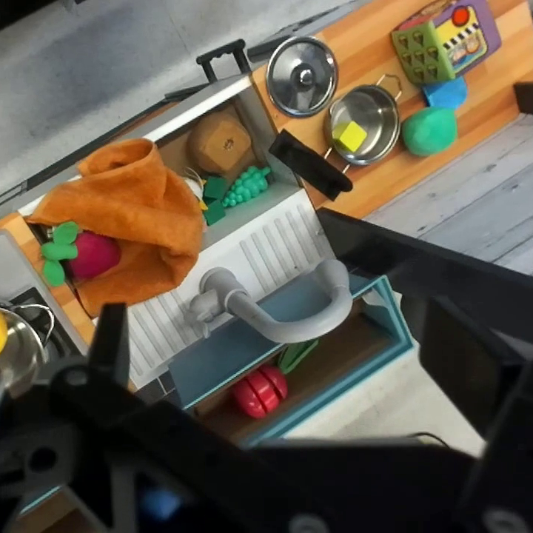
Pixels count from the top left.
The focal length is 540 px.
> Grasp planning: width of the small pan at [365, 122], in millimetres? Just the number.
94
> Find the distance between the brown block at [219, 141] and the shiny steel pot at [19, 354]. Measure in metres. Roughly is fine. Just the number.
0.35
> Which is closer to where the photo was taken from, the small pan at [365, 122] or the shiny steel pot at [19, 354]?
shiny steel pot
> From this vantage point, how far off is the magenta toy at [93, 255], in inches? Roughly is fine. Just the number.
26
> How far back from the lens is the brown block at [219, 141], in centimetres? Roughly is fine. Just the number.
69
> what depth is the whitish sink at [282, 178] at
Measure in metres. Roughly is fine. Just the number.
0.74
